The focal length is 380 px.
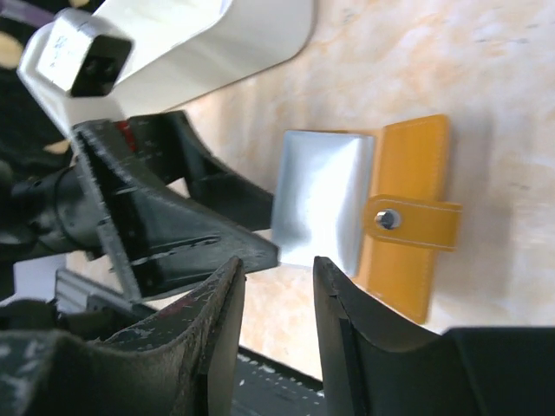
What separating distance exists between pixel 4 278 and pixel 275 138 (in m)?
0.23

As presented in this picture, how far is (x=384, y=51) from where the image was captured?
0.807ft

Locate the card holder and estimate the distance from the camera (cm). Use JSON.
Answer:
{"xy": [408, 217], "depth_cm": 17.8}

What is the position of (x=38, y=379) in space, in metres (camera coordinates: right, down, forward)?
(-0.020, 0.014, 0.031)

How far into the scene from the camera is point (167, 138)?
0.28m

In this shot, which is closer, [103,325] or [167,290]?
[167,290]

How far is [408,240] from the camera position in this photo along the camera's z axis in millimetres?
177

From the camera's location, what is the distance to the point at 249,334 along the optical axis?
1.091 ft

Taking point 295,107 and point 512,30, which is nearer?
point 512,30

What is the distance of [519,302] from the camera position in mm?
183

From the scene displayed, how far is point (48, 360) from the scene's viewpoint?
32 millimetres

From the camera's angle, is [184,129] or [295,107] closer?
[184,129]

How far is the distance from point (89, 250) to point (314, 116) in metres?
0.18

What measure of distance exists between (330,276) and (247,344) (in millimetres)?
245

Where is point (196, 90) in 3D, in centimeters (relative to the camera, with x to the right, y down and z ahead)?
(-8.2, -12.0, 38.6)

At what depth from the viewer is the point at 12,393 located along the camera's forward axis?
31mm

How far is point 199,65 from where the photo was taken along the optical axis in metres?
0.32
